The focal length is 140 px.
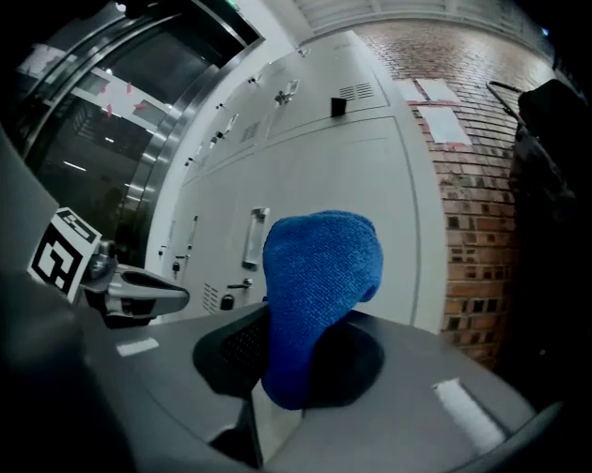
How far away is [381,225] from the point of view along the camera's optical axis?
140 mm

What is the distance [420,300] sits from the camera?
10.6 centimetres

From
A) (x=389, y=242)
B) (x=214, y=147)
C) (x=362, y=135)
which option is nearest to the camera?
(x=389, y=242)

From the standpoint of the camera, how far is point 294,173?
218mm

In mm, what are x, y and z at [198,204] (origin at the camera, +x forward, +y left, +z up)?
(400, 315, 104)

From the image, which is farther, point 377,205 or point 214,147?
point 214,147

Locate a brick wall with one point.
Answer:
[473, 182]

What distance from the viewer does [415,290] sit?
11.1cm

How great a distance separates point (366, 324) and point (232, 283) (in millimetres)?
238

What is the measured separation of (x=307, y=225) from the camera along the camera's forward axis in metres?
0.091

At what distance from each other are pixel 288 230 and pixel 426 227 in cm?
14.0

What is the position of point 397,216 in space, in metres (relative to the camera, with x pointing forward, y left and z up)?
(0.134, -0.109, 0.021)

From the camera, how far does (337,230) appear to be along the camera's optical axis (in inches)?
3.10

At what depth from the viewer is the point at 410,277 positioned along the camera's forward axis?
0.116 metres

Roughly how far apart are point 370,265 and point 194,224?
484mm

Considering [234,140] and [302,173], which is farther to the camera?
[234,140]

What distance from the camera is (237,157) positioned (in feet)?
1.094

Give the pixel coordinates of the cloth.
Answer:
(317, 286)

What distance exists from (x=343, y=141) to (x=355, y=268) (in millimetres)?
202
